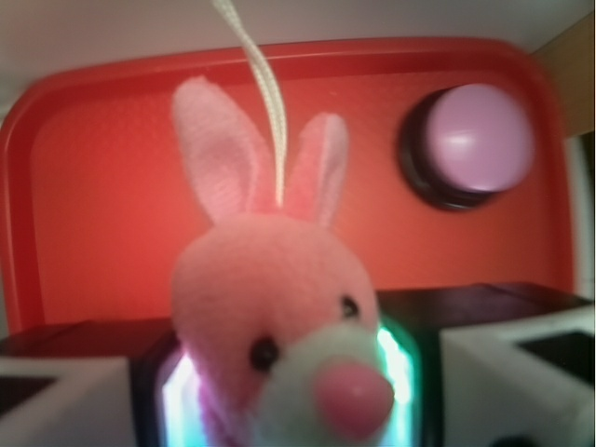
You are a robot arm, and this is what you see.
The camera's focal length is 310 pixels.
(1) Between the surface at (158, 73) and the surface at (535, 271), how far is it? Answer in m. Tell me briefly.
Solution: The straight-line distance between the surface at (535, 271) and the surface at (158, 73) is 0.309 m.
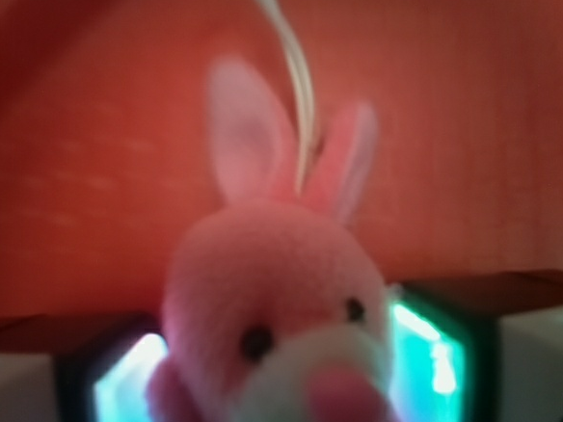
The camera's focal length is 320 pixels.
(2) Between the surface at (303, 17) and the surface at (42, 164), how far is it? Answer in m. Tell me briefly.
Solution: The straight-line distance between the surface at (42, 164) and the surface at (303, 17) is 0.066 m.
